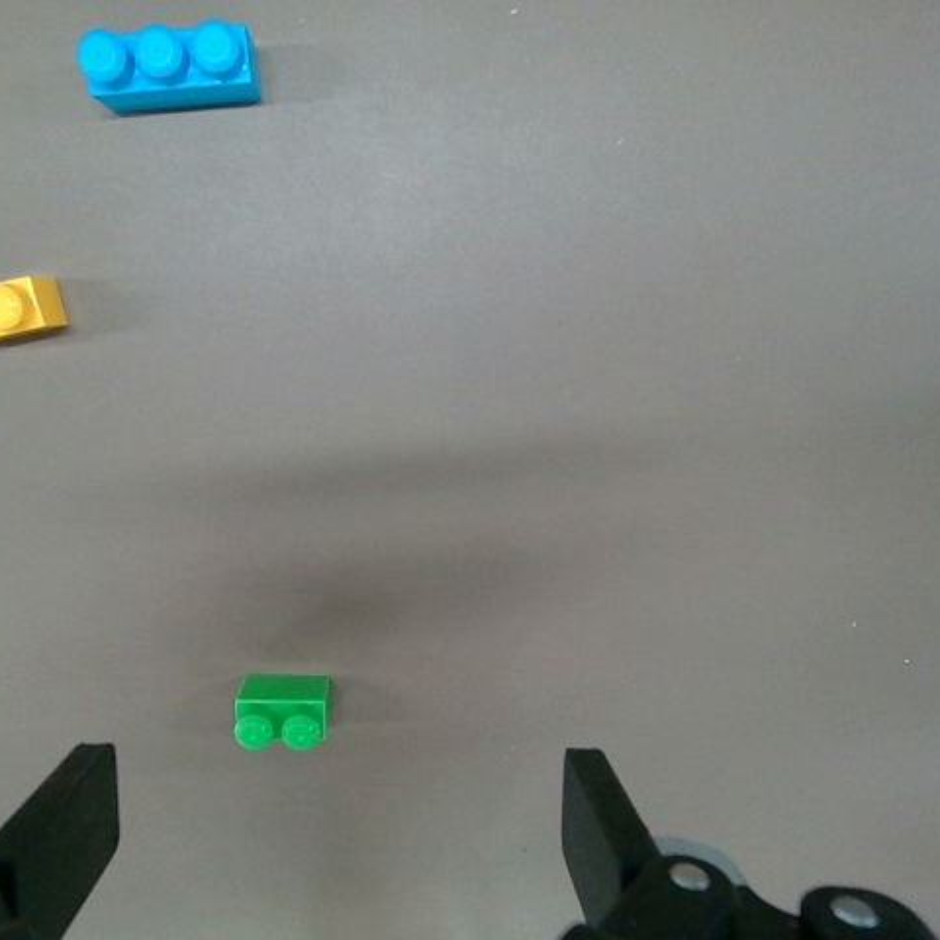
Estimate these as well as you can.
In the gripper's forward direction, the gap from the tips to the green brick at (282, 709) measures 36 centimetres.
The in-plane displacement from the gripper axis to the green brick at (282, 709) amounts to 7 centimetres to the left and 13 centimetres down.
